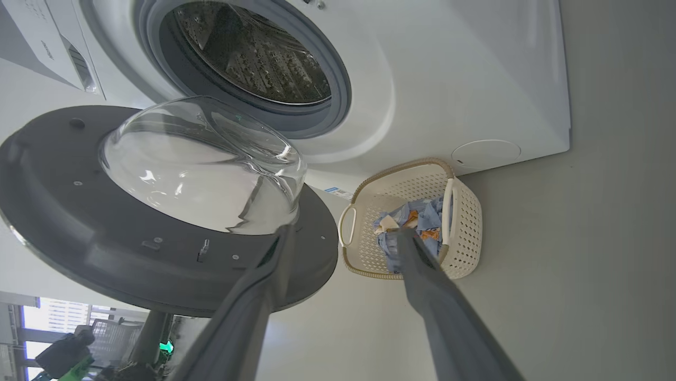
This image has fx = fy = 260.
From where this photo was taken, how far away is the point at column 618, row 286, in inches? 12.4 inches.
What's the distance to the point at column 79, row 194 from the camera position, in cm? 25.2 centimetres.
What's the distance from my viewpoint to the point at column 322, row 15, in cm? 28.5 centimetres.
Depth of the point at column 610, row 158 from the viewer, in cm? 36.8 centimetres.
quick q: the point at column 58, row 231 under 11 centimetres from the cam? No.
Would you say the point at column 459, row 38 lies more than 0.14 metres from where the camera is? Yes.
